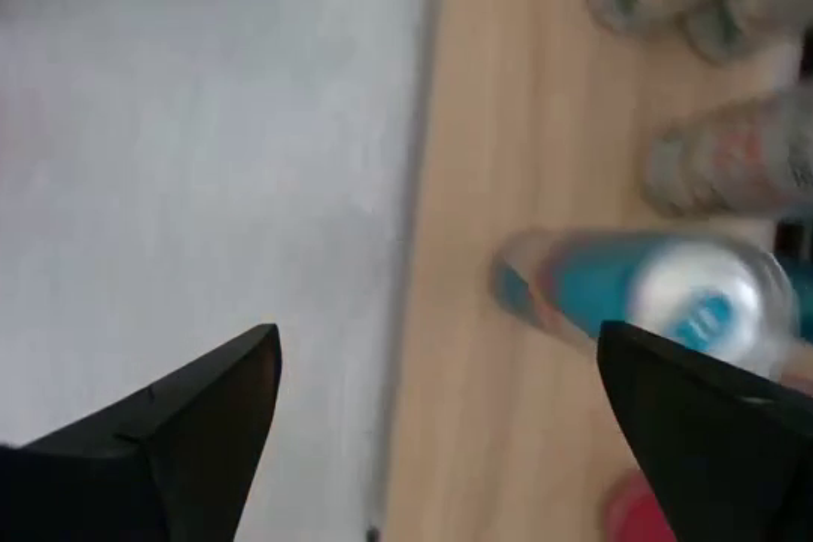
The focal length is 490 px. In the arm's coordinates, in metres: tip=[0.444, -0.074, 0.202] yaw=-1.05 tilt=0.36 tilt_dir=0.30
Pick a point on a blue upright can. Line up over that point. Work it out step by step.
Blue upright can: at (682, 309)
Where the gripper would land: (383, 298)
Error right in the picture ≈ 0.081 m
Error up in the picture ≈ 0.008 m, after correcting for the viewing angle (in raw pixels, the point is below the landing spot)
Picture right, in the arm's axes = (cos(yaw), sin(yaw)) = (cos(-1.05), sin(-1.05)) = (0.498, -0.867)
Picture up, in the arm's axes = (-sin(yaw), cos(yaw)) = (0.867, 0.498)
Move = error right · picture right + error up · picture up = 0.081 · (0.498, -0.867) + 0.008 · (0.867, 0.498) = (0.047, -0.066) m
Target = tip + move = (0.444, -0.074) + (0.047, -0.066) = (0.491, -0.140) m
Distance to move = √(0.047² + (-0.066)²) = 0.081 m
Already lined up (within 0.02 m)? 0.081 ≥ 0.02, so no
